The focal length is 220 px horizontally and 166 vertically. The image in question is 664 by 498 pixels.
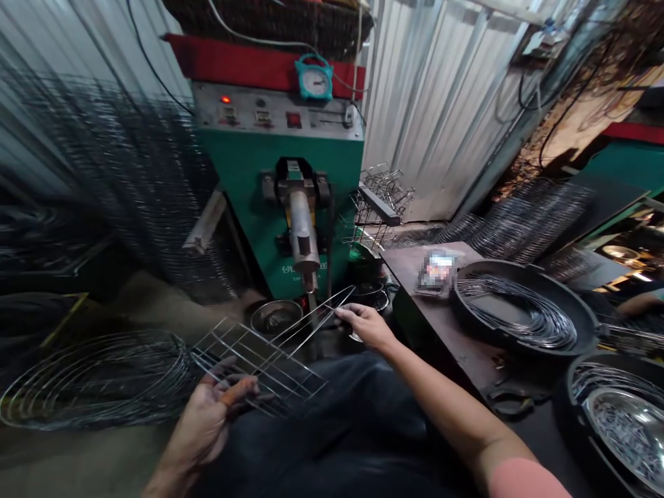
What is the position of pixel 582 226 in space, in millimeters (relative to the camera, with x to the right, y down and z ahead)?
(1460, -176, 1071)

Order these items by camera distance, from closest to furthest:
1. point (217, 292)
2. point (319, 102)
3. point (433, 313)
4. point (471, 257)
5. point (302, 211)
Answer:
point (302, 211) → point (319, 102) → point (433, 313) → point (471, 257) → point (217, 292)

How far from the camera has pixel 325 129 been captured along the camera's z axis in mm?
522

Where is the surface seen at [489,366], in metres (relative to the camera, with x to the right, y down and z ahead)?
(0.383, 0.384, 0.473)

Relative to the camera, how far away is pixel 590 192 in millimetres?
969

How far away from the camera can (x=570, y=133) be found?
1.43 metres

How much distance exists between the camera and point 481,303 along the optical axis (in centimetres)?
62.9

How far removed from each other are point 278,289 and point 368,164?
1.00 m

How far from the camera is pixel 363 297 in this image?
3.536ft

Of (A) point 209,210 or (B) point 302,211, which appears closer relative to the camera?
(B) point 302,211

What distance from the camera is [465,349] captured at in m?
0.52

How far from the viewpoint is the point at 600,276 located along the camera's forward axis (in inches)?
43.76

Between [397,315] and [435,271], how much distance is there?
0.48 metres

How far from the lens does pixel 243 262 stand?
1110 mm

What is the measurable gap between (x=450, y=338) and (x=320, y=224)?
590mm

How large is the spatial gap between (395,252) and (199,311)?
108.4 cm

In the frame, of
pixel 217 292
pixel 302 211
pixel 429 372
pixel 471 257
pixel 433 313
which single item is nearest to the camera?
pixel 429 372

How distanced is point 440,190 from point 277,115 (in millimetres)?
1195

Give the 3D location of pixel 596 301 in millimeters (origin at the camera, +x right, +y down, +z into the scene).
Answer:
(1427, 377, 964)

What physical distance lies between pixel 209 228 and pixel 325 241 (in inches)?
13.64

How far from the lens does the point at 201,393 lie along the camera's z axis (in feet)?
1.02

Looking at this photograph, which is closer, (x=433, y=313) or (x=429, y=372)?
(x=429, y=372)
